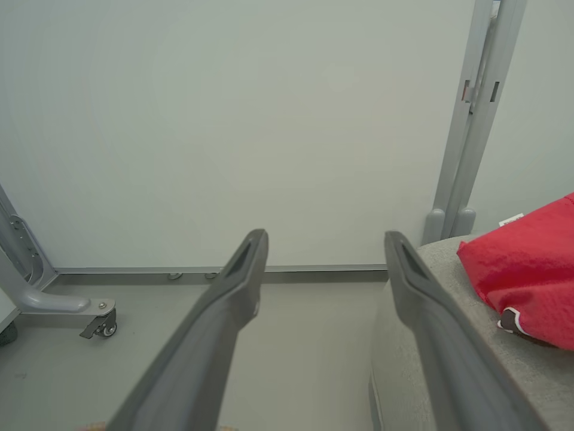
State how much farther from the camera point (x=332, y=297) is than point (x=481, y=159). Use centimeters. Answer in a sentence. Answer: Point (x=332, y=297) is more remote from the camera than point (x=481, y=159) by 17.8 centimeters.
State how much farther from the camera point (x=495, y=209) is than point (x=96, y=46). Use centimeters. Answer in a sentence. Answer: Point (x=495, y=209) is more remote from the camera than point (x=96, y=46) by 9.5 centimeters.
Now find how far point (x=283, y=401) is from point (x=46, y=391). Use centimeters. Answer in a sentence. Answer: As the crow flies, point (x=46, y=391) to point (x=283, y=401) is 47.4 centimeters.
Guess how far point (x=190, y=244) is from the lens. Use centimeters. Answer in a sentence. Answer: The depth at point (x=190, y=244) is 72.6 centimeters.
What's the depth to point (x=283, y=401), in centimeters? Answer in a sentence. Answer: Point (x=283, y=401) lies at roughly 53.2 centimeters from the camera.
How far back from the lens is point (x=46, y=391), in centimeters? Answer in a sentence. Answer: The distance from the camera to point (x=46, y=391) is 59.8 centimeters.
